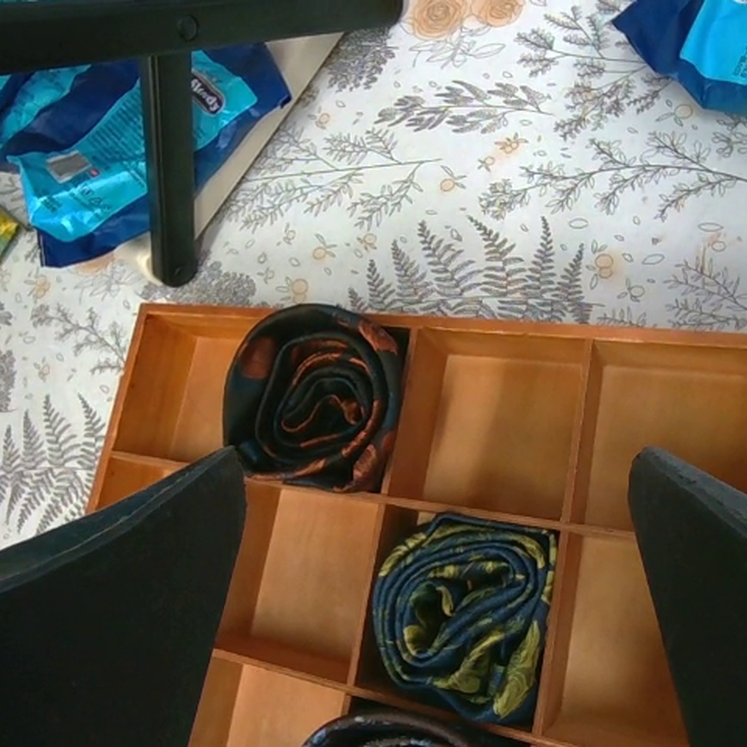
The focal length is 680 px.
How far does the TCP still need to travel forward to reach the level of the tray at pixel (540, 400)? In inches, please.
5.1 in
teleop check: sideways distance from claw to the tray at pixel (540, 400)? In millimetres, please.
52 mm right
